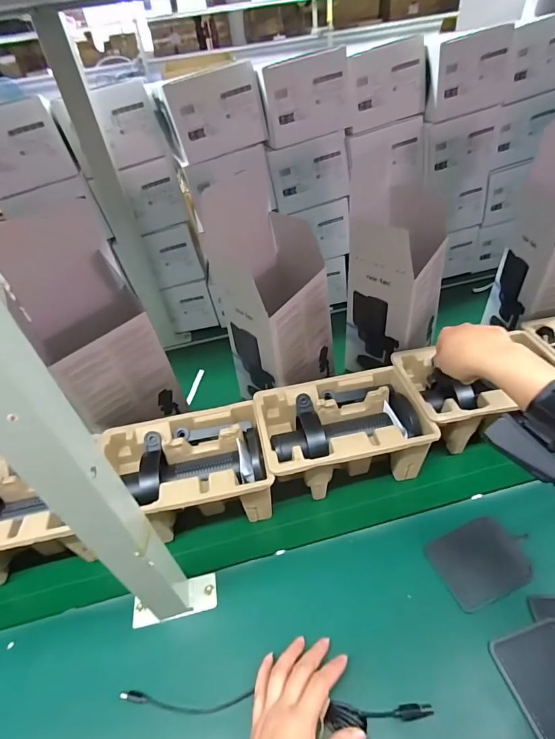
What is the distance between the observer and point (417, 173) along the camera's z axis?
2.479ft

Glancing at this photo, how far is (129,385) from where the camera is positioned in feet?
1.858

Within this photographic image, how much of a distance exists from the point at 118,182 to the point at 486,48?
67.5 cm

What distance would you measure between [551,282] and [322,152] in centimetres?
44.8

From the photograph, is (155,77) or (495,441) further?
(155,77)

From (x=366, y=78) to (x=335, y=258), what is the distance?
12.05 inches

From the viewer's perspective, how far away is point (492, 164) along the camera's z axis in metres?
0.802

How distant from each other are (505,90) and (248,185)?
516mm

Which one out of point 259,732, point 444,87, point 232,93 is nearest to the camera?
point 259,732

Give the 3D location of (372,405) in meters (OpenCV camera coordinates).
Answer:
(0.141, 0.053, 0.567)

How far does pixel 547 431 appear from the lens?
0.352 metres

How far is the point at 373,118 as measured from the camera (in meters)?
0.700

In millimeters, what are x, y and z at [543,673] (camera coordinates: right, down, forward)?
(263, 300, 379)

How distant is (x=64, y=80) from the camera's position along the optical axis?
54.5 cm

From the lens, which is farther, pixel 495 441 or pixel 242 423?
pixel 242 423

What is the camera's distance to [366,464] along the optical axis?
1.869ft

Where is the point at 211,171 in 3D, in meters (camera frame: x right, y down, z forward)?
(-0.114, -0.341, 0.661)

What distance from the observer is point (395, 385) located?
1.912 feet

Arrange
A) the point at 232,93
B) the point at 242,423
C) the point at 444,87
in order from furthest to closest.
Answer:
the point at 444,87 > the point at 232,93 > the point at 242,423

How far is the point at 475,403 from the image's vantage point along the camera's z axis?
54.2 cm

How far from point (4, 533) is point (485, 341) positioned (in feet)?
1.920

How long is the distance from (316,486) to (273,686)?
220 mm
